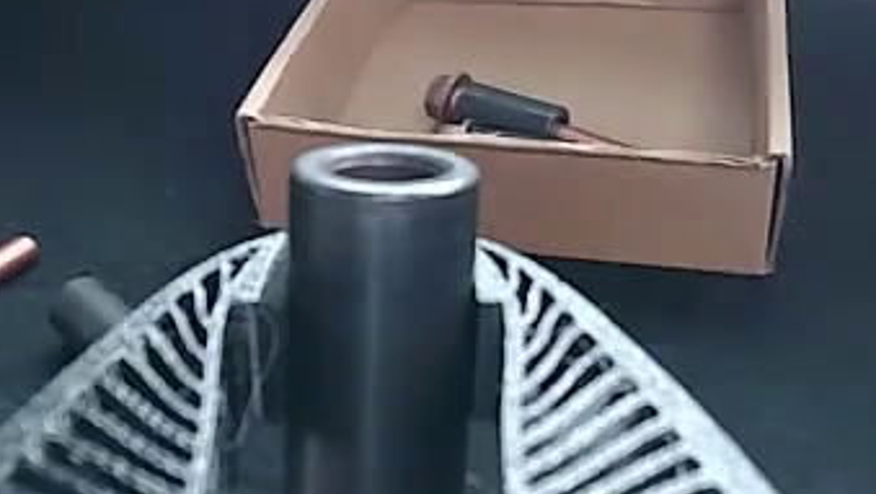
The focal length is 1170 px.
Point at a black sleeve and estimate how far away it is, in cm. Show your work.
Position in the image: (386, 340)
Edge pixels: (282, 341), (476, 344)
Size in pixels = sqrt((476 - 282)^2 + (344 - 341)^2) = 194 px
Real size: about 2.0 cm
Depth = focal length * real size / size in pixels = 1170 * 2.0 / 194 = 12.1 cm
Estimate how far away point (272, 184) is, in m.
0.359
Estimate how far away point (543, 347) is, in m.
0.116
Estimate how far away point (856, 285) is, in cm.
32.3
